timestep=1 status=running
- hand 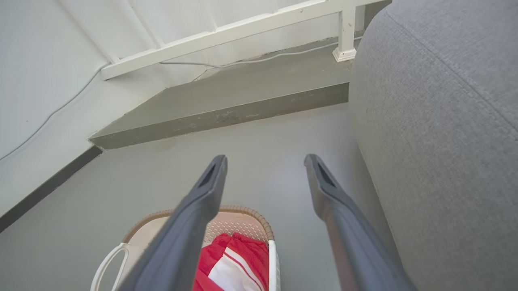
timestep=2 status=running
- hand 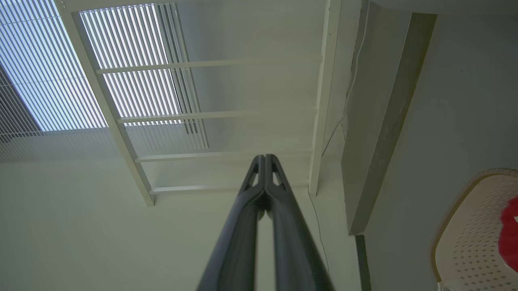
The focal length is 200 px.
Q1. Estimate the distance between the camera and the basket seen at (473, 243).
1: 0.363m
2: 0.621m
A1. 1: 0.363m

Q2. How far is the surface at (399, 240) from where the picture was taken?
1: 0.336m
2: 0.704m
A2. 2: 0.704m

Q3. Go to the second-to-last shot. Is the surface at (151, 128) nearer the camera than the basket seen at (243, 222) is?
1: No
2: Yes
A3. 1: No

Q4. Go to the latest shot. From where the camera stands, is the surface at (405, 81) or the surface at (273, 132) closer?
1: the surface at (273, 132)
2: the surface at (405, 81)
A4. 2: the surface at (405, 81)

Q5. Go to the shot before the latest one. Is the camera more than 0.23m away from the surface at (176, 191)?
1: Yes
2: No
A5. 1: Yes

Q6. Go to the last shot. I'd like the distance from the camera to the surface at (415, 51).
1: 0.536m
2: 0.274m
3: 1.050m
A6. 1: 0.536m

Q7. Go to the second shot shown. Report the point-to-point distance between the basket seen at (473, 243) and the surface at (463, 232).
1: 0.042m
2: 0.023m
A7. 1: 0.042m

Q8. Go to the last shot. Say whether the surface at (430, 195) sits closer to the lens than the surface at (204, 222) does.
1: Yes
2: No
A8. 1: Yes

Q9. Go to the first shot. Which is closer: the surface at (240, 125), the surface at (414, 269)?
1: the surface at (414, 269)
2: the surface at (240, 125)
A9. 1: the surface at (414, 269)

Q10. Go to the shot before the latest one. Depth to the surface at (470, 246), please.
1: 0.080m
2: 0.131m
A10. 2: 0.131m

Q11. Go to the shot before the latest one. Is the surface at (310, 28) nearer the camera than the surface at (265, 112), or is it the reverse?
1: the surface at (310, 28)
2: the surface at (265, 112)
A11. 2: the surface at (265, 112)

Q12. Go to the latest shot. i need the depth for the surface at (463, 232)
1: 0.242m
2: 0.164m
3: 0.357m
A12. 3: 0.357m

